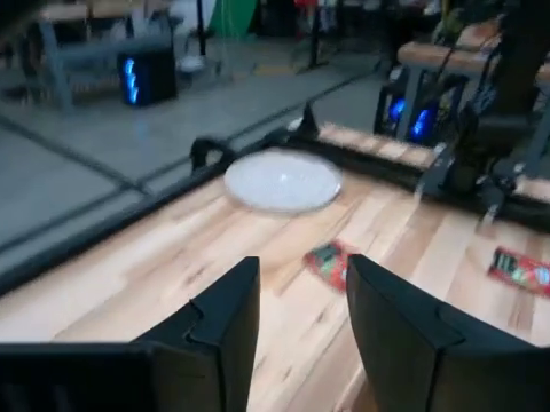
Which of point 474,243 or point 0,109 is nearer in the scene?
point 474,243

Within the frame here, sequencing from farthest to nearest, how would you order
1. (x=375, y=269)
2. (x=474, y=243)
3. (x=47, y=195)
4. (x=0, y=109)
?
(x=0, y=109) > (x=47, y=195) > (x=474, y=243) > (x=375, y=269)

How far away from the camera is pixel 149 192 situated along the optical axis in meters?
2.221

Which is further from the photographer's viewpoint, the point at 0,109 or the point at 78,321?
the point at 0,109

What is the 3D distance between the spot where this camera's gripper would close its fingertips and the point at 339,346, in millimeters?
293

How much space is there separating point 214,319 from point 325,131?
31.57 inches

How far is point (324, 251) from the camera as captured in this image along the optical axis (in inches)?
19.20

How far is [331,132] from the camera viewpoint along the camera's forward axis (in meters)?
0.838

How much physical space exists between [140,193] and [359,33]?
3.444m

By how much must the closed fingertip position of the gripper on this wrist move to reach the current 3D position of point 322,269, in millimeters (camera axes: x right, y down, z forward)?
(49, 59, 350)

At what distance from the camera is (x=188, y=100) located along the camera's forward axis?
3.640 meters

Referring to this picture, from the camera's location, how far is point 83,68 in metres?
3.439

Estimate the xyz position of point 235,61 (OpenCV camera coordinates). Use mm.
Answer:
(-507, -1854, 4757)

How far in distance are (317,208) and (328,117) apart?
2.934m

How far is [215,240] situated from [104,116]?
3.244m

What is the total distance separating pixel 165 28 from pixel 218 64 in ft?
3.100

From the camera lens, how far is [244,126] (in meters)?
3.054

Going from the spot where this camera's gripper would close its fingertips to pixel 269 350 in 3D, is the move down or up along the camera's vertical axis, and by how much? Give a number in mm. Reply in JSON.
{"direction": "down", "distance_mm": 122}

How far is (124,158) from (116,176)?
0.248m

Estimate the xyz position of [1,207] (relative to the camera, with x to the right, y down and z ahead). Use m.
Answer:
(-1.583, 0.010, 2.115)

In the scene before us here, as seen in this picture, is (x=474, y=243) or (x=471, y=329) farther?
(x=474, y=243)

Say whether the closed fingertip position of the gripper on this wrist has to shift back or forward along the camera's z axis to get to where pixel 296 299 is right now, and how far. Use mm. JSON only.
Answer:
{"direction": "forward", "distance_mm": 312}

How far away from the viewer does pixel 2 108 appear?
11.357 feet

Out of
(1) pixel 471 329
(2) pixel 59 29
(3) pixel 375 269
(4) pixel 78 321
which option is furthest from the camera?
(2) pixel 59 29

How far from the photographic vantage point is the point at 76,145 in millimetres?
2785

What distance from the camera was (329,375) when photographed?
342mm

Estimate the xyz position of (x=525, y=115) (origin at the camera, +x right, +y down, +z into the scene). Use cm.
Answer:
(32.9, -12.0, 48.7)
